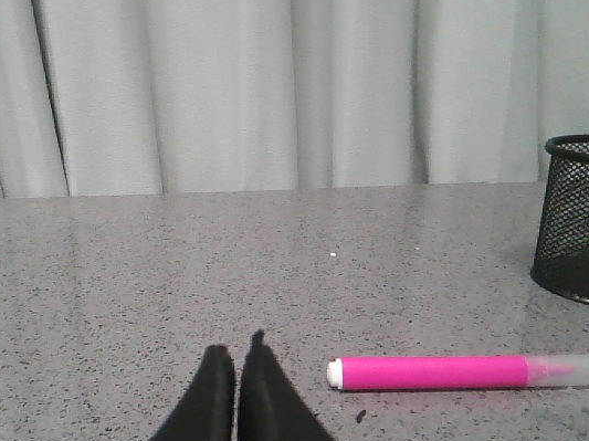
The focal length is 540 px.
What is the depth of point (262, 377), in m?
0.10
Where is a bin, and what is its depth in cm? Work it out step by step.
Location: (564, 218)
Opposite edges: (560, 136), (560, 295)
Size in the image = 295 − 136 = 159 px
Actual size ≈ 11.2 cm
Depth = focal length × actual size / size in the image = 540 × 11.2 / 159 = 38.0 cm
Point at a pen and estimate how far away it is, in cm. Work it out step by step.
Location: (448, 370)
Opposite edges: (458, 356), (459, 389)
Size in the image = √((459 − 458)² + (389 − 356)²) = 33 px
Actual size ≈ 1.6 cm
Depth = focal length × actual size / size in the image = 540 × 1.6 / 33 = 26.2 cm
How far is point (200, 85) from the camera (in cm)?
60.3
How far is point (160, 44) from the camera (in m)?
0.60
